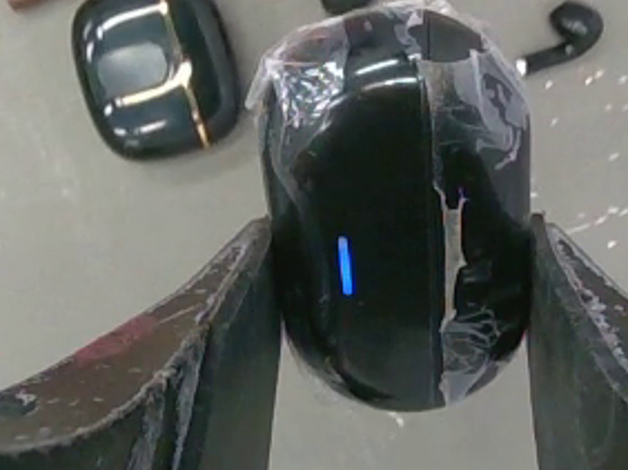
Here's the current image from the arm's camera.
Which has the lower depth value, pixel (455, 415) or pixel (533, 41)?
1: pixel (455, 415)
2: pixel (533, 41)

1

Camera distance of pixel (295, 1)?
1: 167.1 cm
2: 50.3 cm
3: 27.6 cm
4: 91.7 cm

3

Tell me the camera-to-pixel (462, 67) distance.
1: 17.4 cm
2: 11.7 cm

2

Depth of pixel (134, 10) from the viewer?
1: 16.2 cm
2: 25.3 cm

2

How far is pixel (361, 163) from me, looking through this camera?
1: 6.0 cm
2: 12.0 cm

2

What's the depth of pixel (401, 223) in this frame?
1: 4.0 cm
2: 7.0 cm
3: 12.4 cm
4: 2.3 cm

3

